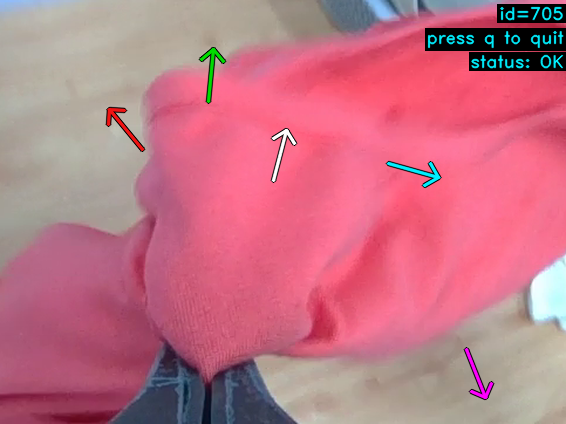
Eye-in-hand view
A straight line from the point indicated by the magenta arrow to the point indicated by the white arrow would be 589 millimetres long.
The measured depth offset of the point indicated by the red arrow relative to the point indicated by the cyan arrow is 534 millimetres.
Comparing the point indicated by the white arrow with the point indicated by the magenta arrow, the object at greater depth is the point indicated by the magenta arrow.
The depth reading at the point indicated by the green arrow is 763 millimetres.
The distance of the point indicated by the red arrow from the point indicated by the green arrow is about 131 millimetres.
